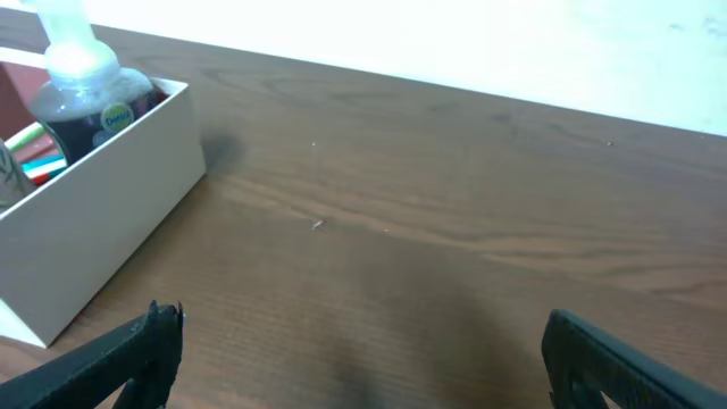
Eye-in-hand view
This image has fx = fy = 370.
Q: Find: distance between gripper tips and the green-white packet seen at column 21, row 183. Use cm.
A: Approx. 27.4 centimeters.
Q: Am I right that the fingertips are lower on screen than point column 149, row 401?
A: No.
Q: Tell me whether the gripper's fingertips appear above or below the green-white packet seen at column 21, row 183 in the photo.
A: Below.
